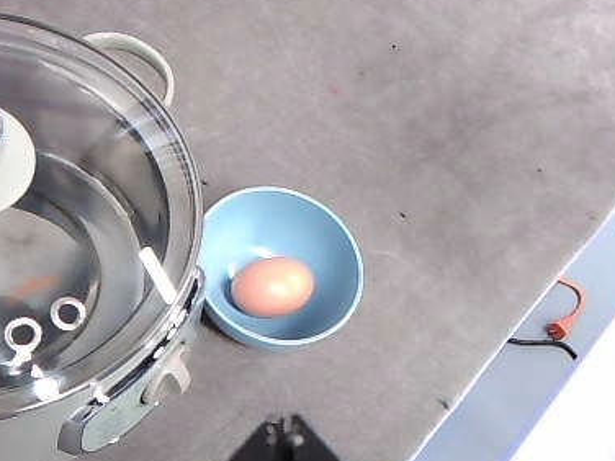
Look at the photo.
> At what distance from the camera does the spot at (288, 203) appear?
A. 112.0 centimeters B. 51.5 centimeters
B
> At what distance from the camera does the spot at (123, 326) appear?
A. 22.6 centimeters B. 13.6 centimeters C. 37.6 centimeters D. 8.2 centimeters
C
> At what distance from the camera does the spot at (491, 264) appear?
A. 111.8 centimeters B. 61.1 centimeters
B
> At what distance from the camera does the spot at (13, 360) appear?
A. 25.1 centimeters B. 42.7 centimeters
B
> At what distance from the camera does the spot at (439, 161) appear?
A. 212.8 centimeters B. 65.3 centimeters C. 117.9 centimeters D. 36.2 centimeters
B
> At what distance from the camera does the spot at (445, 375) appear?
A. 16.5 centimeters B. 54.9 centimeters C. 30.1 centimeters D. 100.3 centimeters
B
